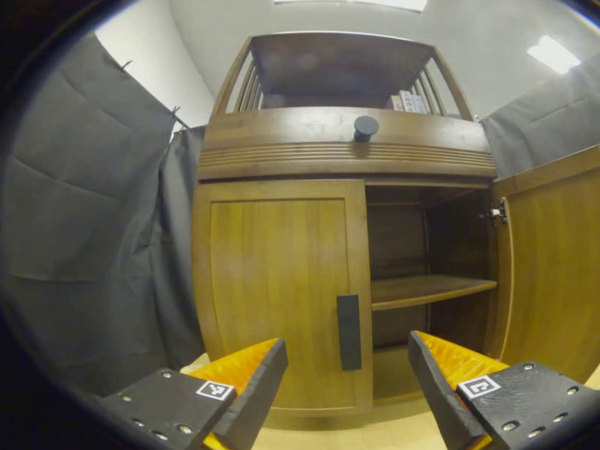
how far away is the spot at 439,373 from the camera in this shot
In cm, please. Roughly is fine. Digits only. 8
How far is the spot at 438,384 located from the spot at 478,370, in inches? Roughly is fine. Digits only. 1
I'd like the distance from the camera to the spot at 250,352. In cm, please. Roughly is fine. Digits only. 12
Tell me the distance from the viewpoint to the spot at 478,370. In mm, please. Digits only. 66
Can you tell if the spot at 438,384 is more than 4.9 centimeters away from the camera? Yes.
